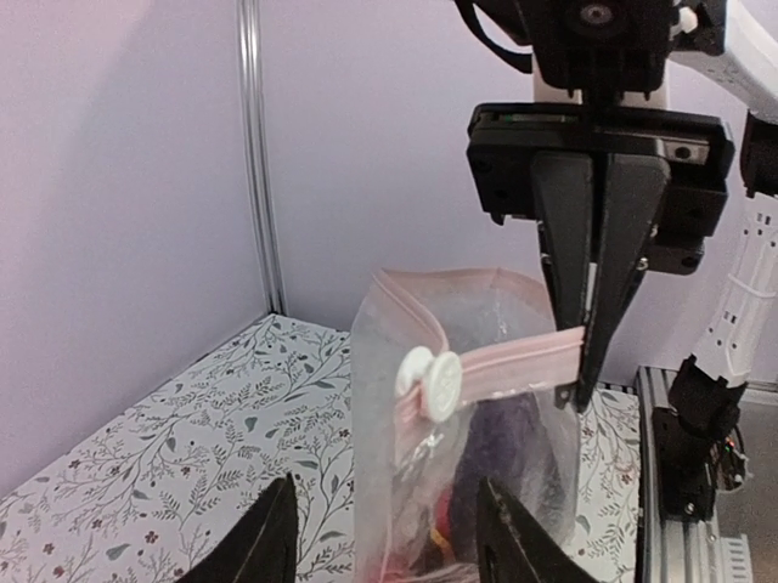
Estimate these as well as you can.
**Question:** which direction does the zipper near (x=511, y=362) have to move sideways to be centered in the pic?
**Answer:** left

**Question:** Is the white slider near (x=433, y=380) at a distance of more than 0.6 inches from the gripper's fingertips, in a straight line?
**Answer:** yep

